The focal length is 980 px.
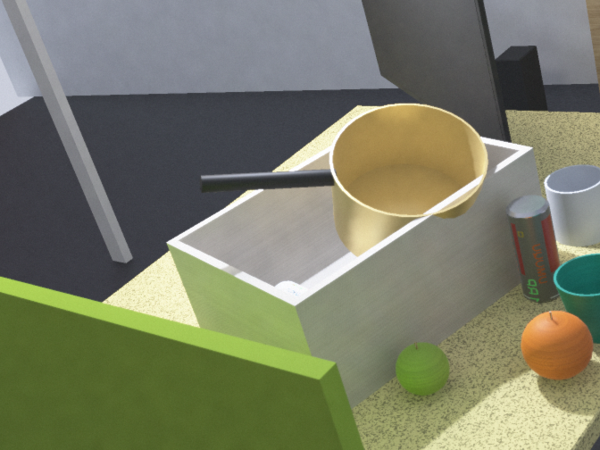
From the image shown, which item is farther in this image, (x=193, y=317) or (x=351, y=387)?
(x=193, y=317)

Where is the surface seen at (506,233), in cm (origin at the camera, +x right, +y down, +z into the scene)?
(26.8, 1.1, 127.9)

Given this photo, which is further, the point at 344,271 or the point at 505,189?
the point at 505,189

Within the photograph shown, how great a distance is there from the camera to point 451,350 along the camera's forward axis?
4.039ft

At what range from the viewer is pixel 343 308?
114.0 cm

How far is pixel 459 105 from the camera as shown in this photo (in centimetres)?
150.4

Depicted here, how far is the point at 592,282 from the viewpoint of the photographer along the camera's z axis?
1.20m

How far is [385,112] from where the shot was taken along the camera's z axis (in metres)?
1.32

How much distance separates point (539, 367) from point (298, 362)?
0.48 meters

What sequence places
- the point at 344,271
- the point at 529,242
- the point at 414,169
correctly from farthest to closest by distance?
1. the point at 414,169
2. the point at 529,242
3. the point at 344,271

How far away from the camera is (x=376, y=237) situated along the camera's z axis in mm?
1240

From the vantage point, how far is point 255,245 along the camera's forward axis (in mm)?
1405

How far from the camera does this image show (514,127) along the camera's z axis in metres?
1.74

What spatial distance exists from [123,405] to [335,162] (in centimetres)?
50.5

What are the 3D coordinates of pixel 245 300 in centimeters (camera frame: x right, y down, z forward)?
(-6.7, 9.3, 120.6)

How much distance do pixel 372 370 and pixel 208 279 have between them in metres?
0.24

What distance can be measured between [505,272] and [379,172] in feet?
0.76
